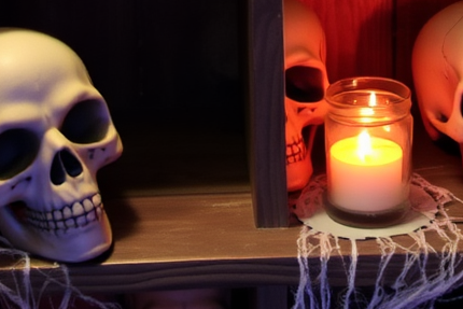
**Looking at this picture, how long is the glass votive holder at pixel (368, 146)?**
3.8 in

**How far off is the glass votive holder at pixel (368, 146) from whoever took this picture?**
43.7 in

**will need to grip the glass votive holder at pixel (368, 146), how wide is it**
2.3 in

